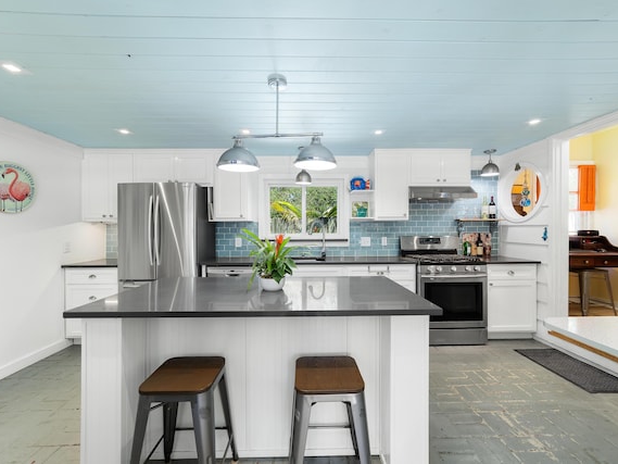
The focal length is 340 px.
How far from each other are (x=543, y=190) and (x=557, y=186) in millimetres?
195

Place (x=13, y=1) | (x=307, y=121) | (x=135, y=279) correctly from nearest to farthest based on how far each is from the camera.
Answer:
(x=13, y=1), (x=307, y=121), (x=135, y=279)

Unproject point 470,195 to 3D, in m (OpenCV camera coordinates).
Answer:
(2.00, -0.45, 4.10)

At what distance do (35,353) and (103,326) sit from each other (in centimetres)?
263

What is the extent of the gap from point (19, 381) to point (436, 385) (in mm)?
3675

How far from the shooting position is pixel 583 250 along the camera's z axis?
4.67 meters

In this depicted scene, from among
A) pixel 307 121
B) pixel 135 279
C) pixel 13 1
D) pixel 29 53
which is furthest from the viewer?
pixel 135 279

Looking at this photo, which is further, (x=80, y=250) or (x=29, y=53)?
(x=80, y=250)

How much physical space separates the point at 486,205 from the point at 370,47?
3.48 meters

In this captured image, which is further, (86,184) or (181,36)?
(86,184)

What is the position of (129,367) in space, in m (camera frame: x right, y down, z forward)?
(-0.93, 0.70, 1.77)

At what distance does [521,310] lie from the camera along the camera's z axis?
3.97 m

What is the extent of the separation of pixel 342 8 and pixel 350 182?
2.94 metres

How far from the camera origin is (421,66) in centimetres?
213

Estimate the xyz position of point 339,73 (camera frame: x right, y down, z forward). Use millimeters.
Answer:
(204, -1052, 2232)

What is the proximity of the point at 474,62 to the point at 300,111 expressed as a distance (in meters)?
1.38

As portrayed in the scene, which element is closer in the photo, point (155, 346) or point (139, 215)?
point (155, 346)

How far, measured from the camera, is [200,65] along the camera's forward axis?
2147mm

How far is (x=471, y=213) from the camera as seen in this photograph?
183 inches

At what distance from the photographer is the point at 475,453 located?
6.53 ft

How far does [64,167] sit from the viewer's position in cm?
400

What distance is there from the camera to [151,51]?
78.1 inches

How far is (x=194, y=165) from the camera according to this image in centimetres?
432
